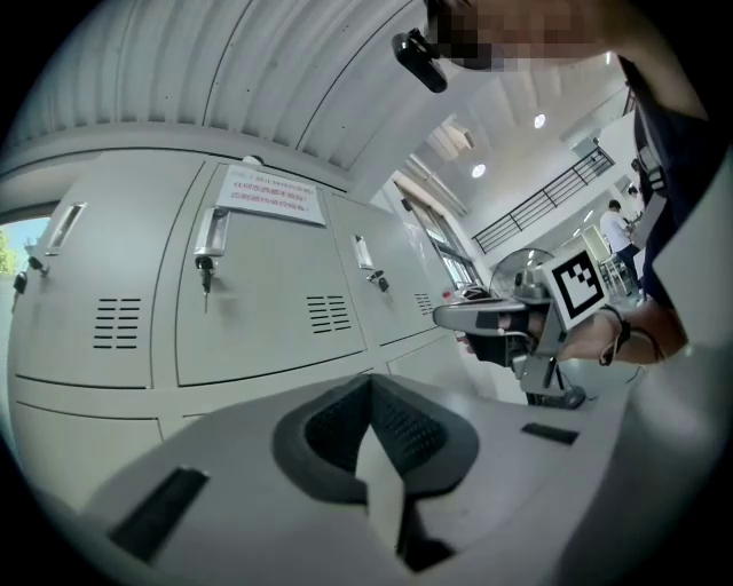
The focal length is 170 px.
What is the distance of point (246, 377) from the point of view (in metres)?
0.161

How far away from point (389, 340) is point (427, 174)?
4.815 metres

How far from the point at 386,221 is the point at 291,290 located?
0.433 m

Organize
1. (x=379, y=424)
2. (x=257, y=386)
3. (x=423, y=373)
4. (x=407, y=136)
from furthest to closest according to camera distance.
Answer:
(x=407, y=136), (x=423, y=373), (x=257, y=386), (x=379, y=424)

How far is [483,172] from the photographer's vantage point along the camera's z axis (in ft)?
13.010

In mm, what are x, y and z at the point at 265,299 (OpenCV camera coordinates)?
(-139, 9, 215)

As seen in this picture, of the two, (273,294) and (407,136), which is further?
(407,136)

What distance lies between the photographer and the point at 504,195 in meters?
3.780

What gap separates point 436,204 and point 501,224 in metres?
1.984

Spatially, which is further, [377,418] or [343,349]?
[343,349]

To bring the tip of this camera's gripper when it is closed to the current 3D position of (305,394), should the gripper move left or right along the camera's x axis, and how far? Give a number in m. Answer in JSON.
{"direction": "left", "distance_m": 0.040}

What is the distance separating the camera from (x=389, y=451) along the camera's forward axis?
3.16 inches

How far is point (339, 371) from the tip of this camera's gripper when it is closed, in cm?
14.6

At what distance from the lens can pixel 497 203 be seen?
3967 mm

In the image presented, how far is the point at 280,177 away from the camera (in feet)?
1.111

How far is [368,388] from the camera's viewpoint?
3.88 inches

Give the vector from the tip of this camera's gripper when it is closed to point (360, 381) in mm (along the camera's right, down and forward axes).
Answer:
(-13, 0, -14)

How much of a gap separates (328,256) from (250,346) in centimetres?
20.6

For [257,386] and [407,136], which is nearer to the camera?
[257,386]

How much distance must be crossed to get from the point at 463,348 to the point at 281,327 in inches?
22.85

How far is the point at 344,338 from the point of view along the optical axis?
26.4 centimetres

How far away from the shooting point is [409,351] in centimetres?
33.9

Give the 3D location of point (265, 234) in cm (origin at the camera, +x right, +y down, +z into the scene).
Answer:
(-17.2, -9.8, 25.8)

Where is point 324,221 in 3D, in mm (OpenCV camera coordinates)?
(-95, -156, 359)

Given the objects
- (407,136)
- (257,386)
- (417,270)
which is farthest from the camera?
(407,136)

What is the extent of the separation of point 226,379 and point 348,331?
182 mm

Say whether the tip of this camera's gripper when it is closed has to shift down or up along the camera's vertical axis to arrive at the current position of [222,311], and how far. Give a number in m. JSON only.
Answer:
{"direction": "up", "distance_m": 0.030}
